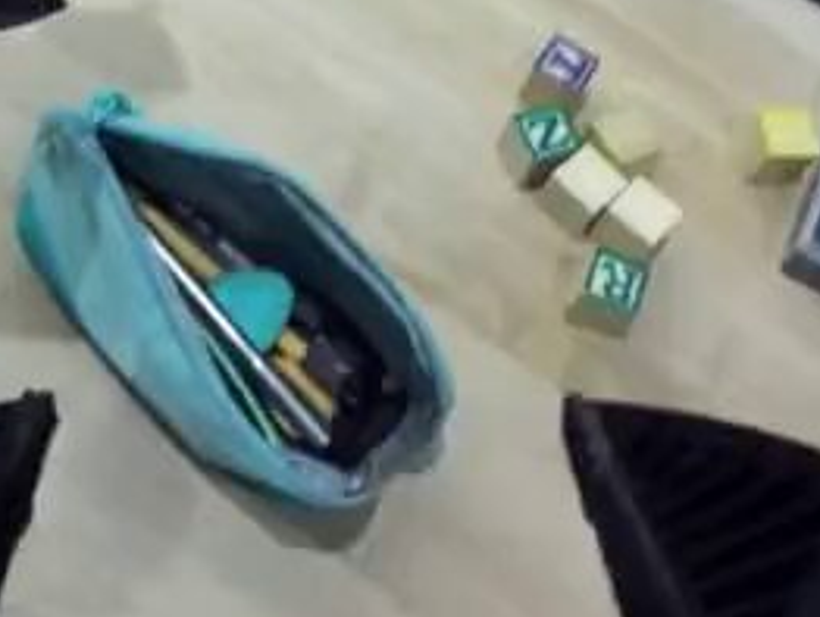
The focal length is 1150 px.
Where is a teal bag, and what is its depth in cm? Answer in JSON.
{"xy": [82, 236], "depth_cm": 51.5}
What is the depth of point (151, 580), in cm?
51.0
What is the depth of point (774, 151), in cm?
60.5
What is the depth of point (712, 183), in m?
0.631
